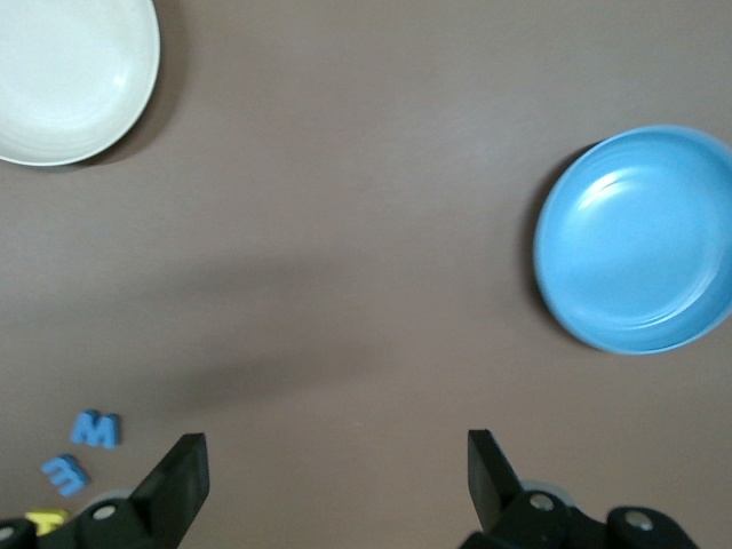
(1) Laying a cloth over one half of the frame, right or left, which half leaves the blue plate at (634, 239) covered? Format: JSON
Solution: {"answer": "right"}
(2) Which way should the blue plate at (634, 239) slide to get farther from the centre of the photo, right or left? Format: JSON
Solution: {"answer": "right"}
